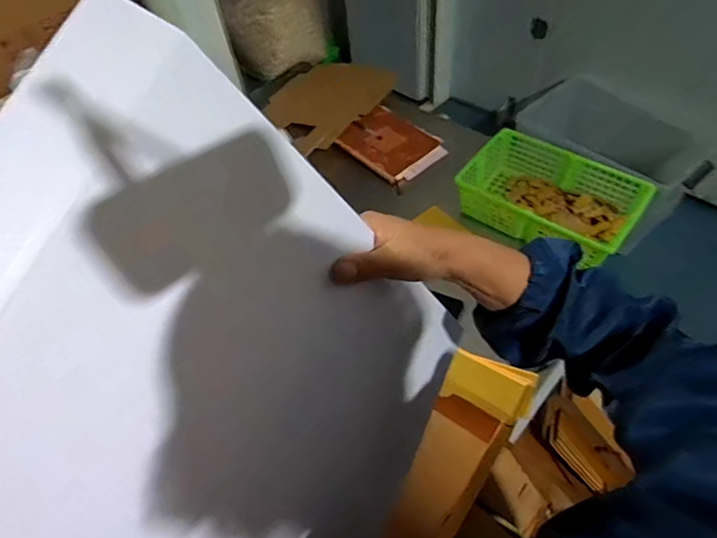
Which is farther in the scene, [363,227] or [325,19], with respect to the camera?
[325,19]

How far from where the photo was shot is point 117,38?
0.214 meters

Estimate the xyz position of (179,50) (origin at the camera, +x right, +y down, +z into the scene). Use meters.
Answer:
(-0.087, -0.106, 0.230)

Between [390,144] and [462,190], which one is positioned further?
[390,144]

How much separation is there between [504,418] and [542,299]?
0.297 meters

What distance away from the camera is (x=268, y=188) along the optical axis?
0.293 meters

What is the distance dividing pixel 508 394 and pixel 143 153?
0.716 m

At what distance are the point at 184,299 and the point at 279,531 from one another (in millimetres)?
210

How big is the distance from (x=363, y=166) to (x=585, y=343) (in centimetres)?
86.9

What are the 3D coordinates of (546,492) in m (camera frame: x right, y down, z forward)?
(0.274, 0.325, 0.694)

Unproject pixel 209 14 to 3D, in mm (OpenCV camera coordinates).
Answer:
(-408, -700, 1307)

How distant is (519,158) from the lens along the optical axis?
3.545ft

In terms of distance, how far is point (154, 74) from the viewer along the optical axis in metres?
0.226

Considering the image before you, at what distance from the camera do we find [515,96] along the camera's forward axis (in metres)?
2.077

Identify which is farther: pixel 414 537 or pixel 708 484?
pixel 414 537

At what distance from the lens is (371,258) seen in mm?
355

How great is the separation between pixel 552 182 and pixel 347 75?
29.53 inches

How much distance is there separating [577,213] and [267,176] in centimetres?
89.0

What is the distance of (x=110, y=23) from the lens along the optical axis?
0.696ft

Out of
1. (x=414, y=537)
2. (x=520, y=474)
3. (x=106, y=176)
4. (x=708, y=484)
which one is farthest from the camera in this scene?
(x=520, y=474)

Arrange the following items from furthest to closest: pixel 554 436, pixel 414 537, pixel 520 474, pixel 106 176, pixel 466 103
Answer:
1. pixel 466 103
2. pixel 554 436
3. pixel 520 474
4. pixel 414 537
5. pixel 106 176

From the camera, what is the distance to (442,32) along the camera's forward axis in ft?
6.734

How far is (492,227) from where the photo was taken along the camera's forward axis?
1.021 metres
